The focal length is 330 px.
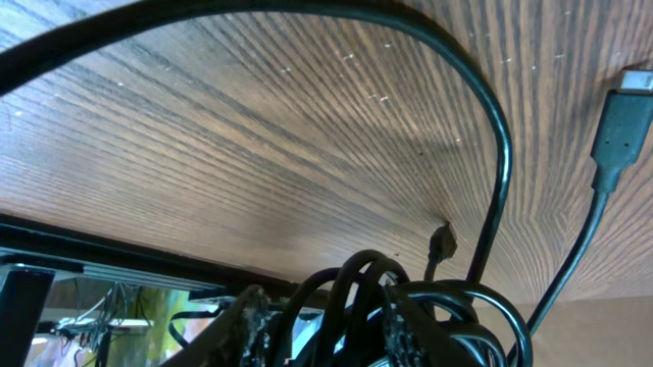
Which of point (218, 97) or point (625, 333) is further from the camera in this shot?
point (625, 333)

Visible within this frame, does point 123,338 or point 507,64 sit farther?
point 123,338

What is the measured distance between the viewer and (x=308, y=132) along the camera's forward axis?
12.8 cm

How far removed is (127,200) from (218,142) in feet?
0.290

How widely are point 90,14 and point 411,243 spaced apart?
0.807 ft

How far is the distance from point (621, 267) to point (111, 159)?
503mm

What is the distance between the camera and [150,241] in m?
0.254

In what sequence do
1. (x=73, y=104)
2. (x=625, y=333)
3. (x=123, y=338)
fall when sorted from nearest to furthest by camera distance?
(x=73, y=104)
(x=625, y=333)
(x=123, y=338)

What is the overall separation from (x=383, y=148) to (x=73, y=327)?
53.13 inches

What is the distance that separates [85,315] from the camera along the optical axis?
108.0cm

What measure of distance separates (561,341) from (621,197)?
683 millimetres

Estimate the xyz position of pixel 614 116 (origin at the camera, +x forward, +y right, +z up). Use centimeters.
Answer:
(10.9, 9.5, 2.2)

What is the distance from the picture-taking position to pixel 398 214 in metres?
0.209

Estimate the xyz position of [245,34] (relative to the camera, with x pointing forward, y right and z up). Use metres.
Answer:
(0.087, -0.022, 0.039)

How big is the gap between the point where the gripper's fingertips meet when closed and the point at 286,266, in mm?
253

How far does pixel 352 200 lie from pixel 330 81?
3.75 inches

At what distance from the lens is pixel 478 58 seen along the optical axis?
0.095 m

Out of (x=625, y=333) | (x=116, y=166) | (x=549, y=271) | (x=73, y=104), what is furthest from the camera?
(x=625, y=333)

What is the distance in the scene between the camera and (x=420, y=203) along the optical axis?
7.63 inches

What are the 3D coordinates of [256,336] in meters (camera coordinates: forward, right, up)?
(0.085, -0.018, -0.039)

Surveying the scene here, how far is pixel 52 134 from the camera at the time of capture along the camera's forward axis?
126 mm

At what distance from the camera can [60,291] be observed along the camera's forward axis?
1.041 m

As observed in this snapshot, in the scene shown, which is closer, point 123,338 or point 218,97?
point 218,97

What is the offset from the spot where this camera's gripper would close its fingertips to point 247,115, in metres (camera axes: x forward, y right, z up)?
(0.023, -0.028, 0.058)

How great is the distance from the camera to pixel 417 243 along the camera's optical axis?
0.891 ft

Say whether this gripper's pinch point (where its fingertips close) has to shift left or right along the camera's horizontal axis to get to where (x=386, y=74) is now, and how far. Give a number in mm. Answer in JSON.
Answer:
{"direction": "right", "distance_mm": 19}

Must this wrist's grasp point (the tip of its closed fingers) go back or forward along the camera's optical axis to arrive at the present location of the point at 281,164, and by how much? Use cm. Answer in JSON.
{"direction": "forward", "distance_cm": 5.5}
